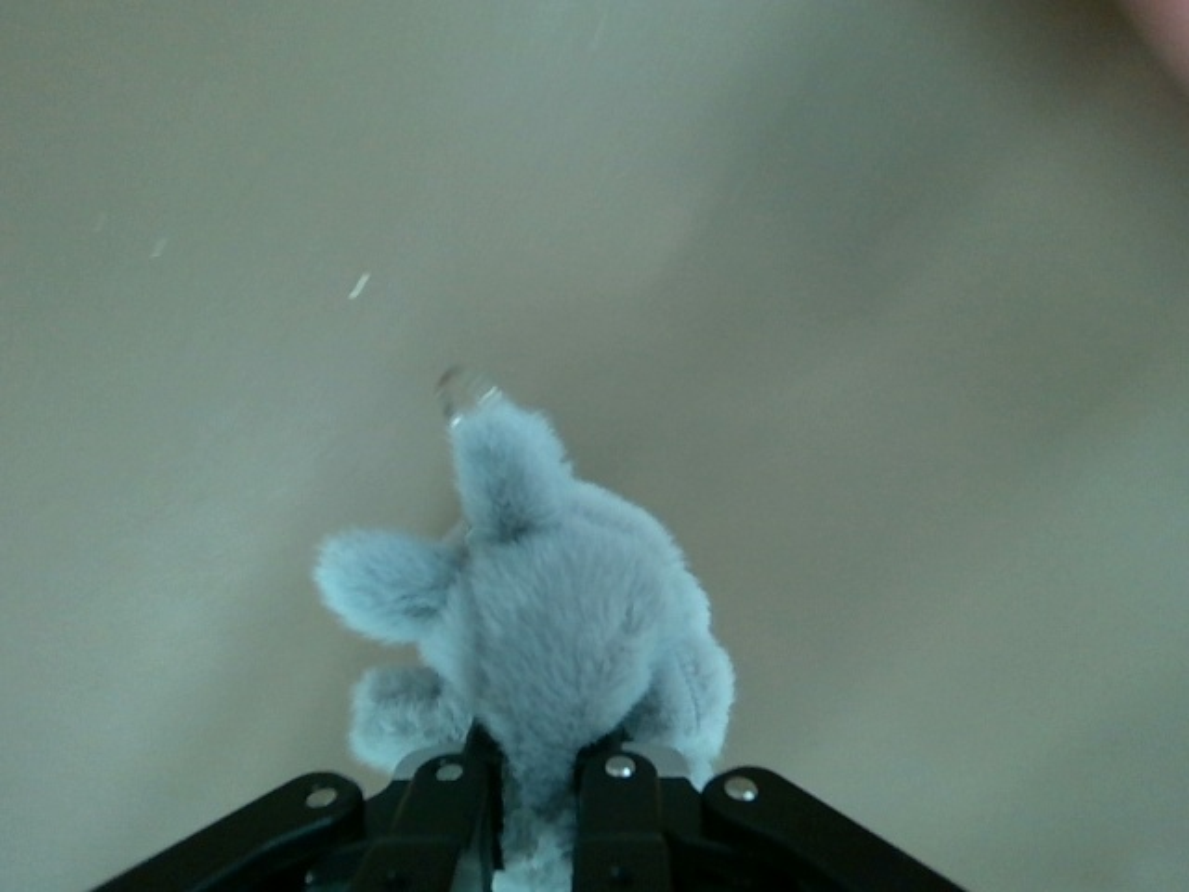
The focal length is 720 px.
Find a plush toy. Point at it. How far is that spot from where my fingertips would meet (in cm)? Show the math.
Where the fingertips would meet: at (551, 710), depth ≈ 16.4 cm
Plush toy: at (554, 617), depth ≈ 12.8 cm
Ahead = object depth - fingertip depth = 12.8 - 16.4 = -3.6 cm
Right of the fingertips ≈ 0.3 cm
Down from the fingertips ≈ -3.0 cm
Distance = sqrt(ahead^2 + right^2 + down^2) = sqrt((-3.6)^2 + 0.3^2 + (-3.0)^2) = 4.7 cm
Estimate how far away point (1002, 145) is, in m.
0.296
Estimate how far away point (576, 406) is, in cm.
33.1
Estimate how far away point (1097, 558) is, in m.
0.366
